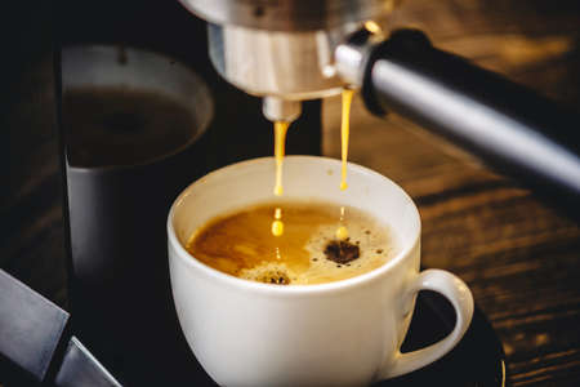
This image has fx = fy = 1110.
(1) wondering how long the cup handle @ x=449, y=341 is
Report lengths in cm. Return JSON.
Solution: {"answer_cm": 3}
(2) length the espresso in cup please
Report lengths in cm. Return JSON.
Solution: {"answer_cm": 6}
(3) Using depth, how far is the espresso in cup @ x=297, y=244 from the cup handle @ x=449, y=341 (cm)? Return JSON.
Solution: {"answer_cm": 6}
